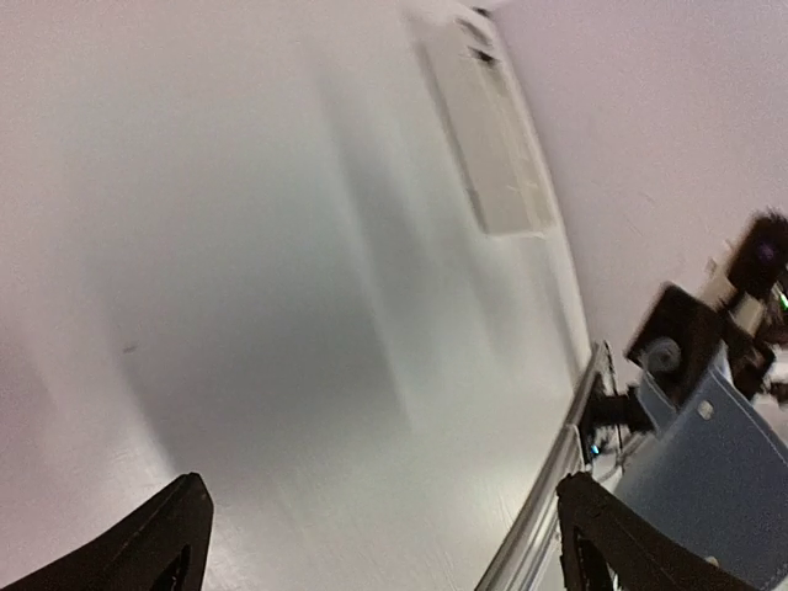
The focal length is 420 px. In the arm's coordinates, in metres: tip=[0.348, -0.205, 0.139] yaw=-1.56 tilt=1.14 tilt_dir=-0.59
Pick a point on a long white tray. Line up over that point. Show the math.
Long white tray: at (486, 123)
Where the gripper would land: (167, 468)
Gap right in the picture ≈ 0.231 m
Gap up in the picture ≈ 0.340 m
Picture right, in the arm's axes = (cos(yaw), sin(yaw)) = (cos(-1.56), sin(-1.56)) = (0.011, -1.000)
Picture up, in the arm's axes = (-sin(yaw), cos(yaw)) = (1.000, 0.011)
Move = gap right × picture right + gap up × picture up = 0.231 × (0.011, -1.000) + 0.340 × (1.000, 0.011) = (0.343, -0.227) m
Target = tip + move = (0.348, -0.205) + (0.343, -0.227) = (0.691, -0.432) m
Length of the move = √(0.343² + (-0.227)²) = 0.411 m
Lined up before the move (within 0.02 m)? 0.411 ≥ 0.02, so no
